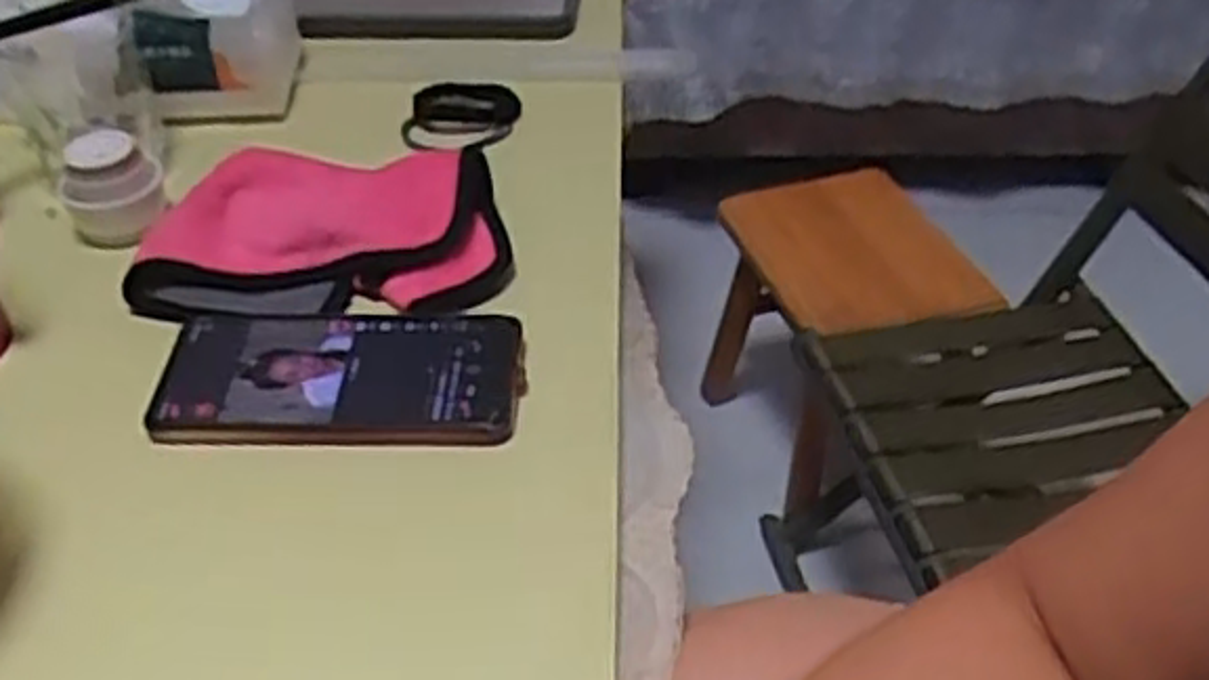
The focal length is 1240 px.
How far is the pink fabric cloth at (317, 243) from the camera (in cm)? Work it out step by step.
Opposite edges: (127, 272), (514, 260)
Actual size ≈ 20.0 cm
Size in pixels = sqrt((514 - 127)^2 + (272 - 260)^2) = 387 px
Depth = focal length * actual size / size in pixels = 1240 * 20.0 / 387 = 64.1 cm
